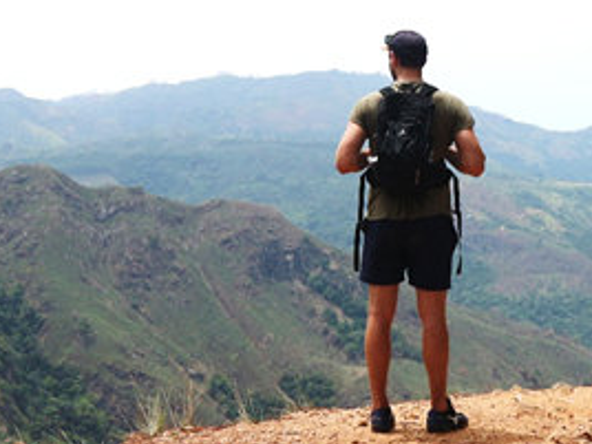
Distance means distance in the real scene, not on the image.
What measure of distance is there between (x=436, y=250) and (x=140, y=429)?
365 cm

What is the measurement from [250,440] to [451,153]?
2.62 metres

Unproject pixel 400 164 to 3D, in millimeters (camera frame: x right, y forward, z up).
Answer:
(709, 6013, 386)

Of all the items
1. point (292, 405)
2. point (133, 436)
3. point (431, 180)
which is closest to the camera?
point (431, 180)

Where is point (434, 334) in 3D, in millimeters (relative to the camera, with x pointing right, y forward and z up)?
(988, 6356, -806)

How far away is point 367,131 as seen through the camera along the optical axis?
20.8 ft

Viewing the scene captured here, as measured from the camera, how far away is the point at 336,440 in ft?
21.3

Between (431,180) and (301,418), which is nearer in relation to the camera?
(431,180)

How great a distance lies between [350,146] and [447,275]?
1.11 meters

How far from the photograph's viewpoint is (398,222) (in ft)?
20.3

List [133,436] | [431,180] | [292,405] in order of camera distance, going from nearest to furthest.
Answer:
[431,180], [133,436], [292,405]

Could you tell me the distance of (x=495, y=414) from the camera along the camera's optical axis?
7.17m

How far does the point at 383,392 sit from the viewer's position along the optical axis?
6.67 metres

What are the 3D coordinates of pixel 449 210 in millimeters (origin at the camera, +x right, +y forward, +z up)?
(1070, 6182, 77)

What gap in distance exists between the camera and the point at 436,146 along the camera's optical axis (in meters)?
6.15

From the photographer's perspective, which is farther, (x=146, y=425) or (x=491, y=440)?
(x=146, y=425)

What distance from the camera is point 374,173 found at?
242 inches

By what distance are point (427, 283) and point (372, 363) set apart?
75 centimetres

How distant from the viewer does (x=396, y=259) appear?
625 centimetres

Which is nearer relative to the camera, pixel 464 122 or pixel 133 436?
pixel 464 122

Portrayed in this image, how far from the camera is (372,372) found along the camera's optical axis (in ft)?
21.5

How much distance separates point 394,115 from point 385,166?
1.28 ft

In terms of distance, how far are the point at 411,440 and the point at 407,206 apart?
1.65m
